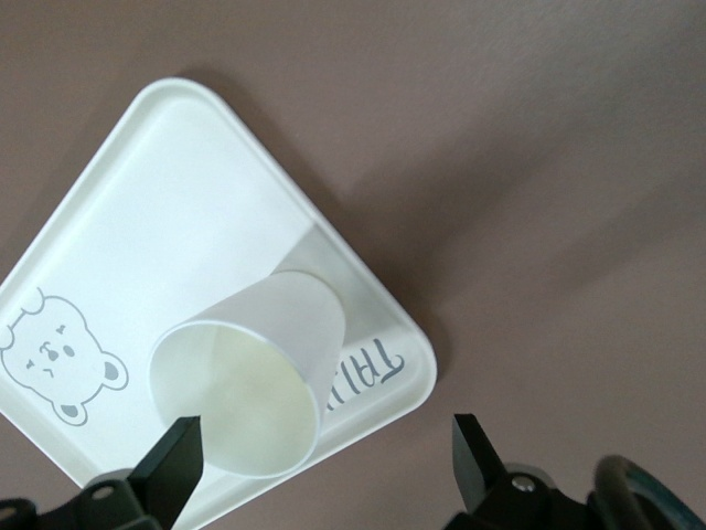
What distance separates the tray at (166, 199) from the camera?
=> 240 mm
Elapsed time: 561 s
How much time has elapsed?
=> 561 seconds
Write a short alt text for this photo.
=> A white cup sits on a white tray with a bear drawing, seen from above between black gripper fingers.
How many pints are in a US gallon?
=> There are 8 pints in a US gallon.
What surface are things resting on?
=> A plain brownish surface
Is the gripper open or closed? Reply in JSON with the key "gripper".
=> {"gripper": "open"}
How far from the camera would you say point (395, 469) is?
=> 269 mm
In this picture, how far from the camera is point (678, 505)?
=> 114 mm
